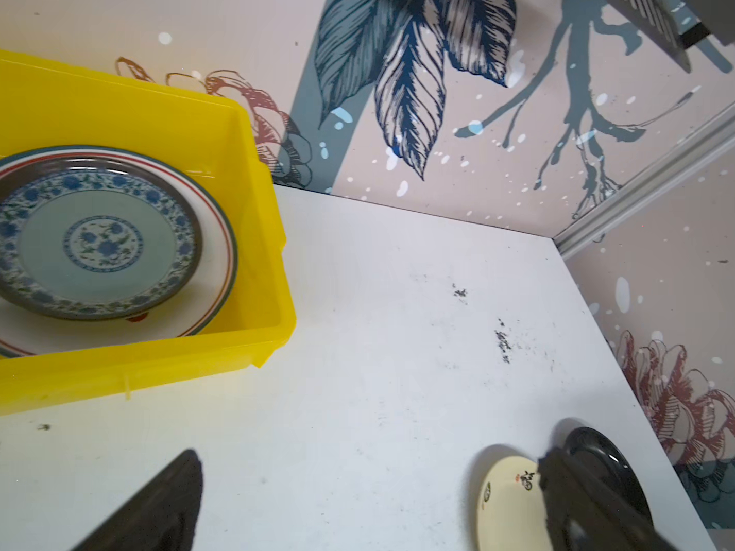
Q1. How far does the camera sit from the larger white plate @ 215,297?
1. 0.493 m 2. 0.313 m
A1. 2

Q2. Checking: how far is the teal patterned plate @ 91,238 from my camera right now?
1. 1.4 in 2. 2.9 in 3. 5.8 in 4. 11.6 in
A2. 4

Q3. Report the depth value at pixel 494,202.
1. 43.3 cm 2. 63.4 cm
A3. 2

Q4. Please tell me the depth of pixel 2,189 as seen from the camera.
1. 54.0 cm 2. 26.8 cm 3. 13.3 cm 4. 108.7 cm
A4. 2

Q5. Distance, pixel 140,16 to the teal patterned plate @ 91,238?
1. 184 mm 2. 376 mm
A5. 1

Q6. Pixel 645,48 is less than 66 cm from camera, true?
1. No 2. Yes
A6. 2

